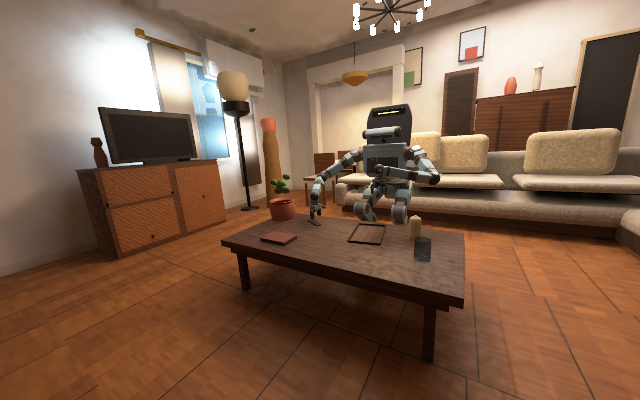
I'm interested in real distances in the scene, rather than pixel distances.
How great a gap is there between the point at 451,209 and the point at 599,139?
152.5cm

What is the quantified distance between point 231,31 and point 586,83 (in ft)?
17.124

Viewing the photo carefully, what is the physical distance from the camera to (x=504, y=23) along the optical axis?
11.106 ft

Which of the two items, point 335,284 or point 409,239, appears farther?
point 335,284

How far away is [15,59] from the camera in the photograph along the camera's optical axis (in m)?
2.245

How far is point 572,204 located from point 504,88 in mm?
1897

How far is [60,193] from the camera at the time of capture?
255.8 cm

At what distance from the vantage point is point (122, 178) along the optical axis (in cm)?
243.2

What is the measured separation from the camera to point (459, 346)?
3.936 feet

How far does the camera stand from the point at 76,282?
6.778 ft

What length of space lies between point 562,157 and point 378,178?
7.780ft

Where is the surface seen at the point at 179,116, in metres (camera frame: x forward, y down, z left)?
(3.000, -1.085, 1.826)

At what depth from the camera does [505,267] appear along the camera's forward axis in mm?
1889

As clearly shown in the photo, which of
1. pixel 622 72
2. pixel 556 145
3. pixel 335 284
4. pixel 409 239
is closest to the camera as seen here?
pixel 409 239

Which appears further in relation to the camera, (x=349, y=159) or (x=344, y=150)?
(x=344, y=150)

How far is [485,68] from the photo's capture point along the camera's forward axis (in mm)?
3605

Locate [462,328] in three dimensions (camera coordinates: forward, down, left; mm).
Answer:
(1312, 730, -809)

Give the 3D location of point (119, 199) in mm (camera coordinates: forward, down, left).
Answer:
(2422, -5, 2103)

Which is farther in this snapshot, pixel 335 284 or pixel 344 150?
pixel 344 150

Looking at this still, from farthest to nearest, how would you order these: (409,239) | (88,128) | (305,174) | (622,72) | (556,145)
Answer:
(305,174), (622,72), (88,128), (556,145), (409,239)

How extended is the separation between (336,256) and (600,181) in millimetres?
2750

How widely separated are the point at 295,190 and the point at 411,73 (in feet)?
11.453

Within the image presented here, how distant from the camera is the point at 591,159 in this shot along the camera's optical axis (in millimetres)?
2402
